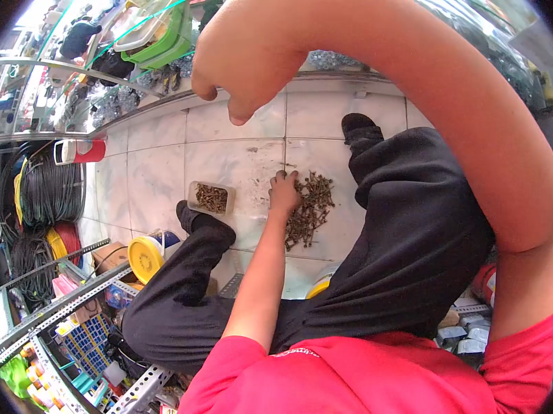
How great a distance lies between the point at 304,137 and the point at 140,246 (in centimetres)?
70.8

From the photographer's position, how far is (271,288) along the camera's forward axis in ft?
1.27

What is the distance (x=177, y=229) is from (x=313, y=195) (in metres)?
0.57

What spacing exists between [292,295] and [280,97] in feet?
2.32

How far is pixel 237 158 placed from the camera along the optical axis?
2.367 feet

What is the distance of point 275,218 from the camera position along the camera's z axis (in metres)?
0.51

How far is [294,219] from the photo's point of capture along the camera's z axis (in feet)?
2.25

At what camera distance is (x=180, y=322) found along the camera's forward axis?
35.7 cm

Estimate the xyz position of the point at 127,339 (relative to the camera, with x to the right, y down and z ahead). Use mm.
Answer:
(-316, 276, 295)

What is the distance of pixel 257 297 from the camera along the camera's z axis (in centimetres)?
35.8

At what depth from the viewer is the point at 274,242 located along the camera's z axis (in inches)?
18.34

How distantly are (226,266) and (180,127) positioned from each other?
0.60 meters

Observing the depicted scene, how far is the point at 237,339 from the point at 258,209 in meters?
0.48

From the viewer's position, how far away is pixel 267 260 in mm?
425

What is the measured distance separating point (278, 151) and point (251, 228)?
282 mm

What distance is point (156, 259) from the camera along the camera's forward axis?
0.66 metres

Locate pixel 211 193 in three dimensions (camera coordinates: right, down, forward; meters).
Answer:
(-0.224, -0.048, 0.708)

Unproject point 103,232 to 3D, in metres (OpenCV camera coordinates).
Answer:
(-1.164, 0.164, 1.061)
